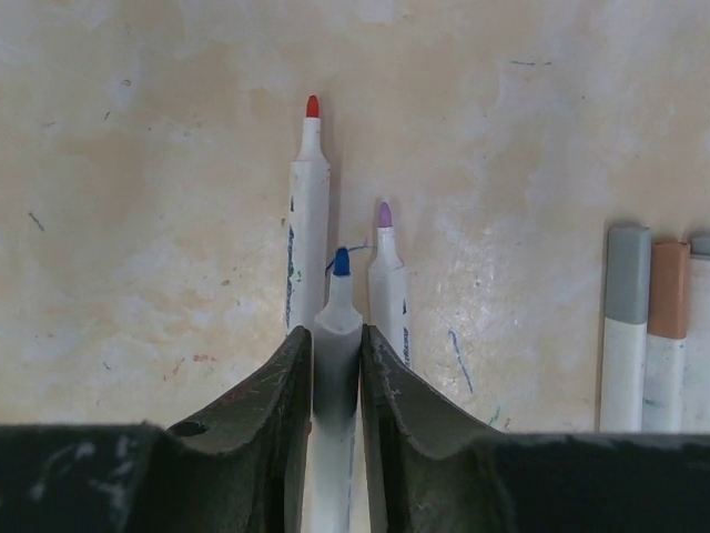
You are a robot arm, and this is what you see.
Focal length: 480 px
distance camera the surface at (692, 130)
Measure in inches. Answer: 6.0 in
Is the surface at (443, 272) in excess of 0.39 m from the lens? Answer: no
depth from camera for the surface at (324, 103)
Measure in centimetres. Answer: 15.2 cm
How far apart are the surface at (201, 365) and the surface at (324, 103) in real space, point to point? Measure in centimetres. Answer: 9.8 cm
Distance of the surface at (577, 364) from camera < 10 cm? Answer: no
